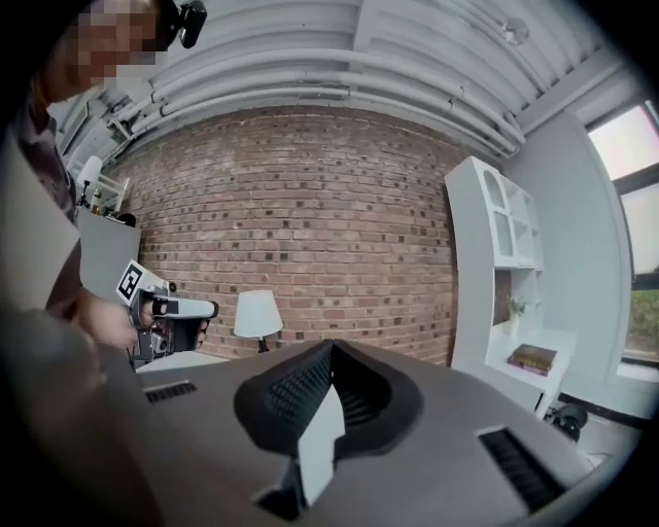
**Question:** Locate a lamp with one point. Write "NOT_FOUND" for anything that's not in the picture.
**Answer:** (258, 315)

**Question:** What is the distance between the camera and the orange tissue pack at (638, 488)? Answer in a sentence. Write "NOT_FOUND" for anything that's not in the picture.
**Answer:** NOT_FOUND

